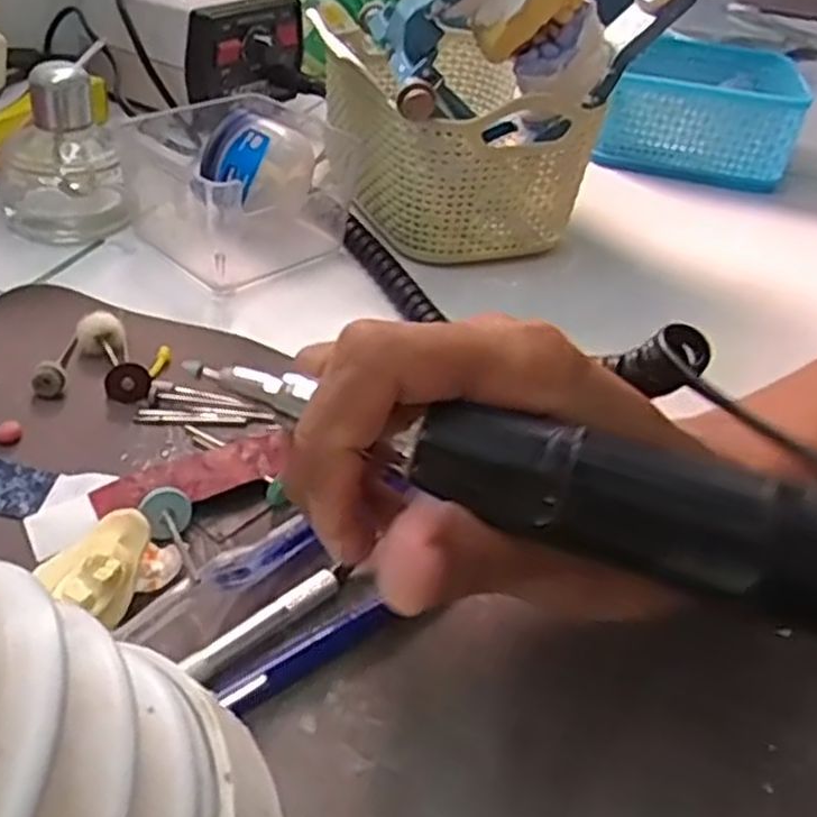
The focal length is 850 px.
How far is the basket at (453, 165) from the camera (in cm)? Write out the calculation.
Edges: (326, 110), (606, 110)
True size ~ 16.2 cm
Size in pixels = 606 - 326 = 280 px
Depth = focal length * true size / size in pixels = 850 * 16.2 / 280 = 49.2 cm
